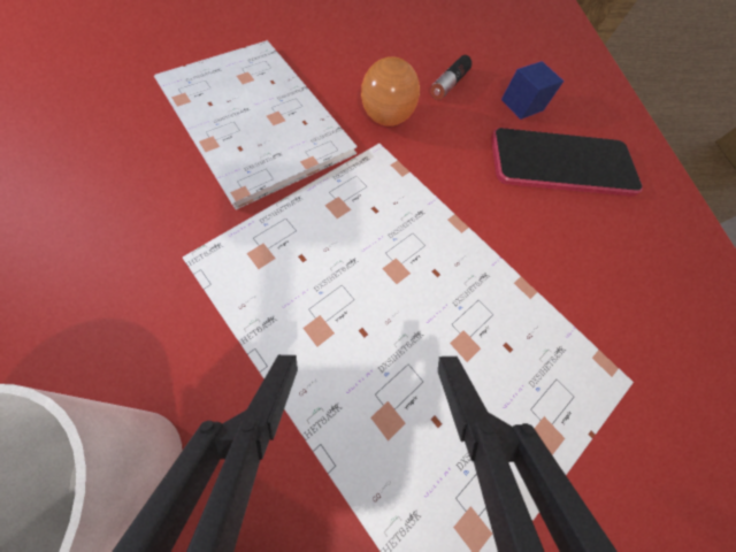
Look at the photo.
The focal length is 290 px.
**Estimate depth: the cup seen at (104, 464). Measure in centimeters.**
11.2 cm

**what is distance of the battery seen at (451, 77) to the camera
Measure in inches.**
12.5 in

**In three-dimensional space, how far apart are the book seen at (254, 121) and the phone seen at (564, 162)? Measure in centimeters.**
31.0 cm

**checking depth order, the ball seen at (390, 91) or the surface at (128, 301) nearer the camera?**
the surface at (128, 301)

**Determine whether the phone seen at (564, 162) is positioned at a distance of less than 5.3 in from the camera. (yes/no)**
no

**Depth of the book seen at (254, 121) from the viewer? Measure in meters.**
0.282 m

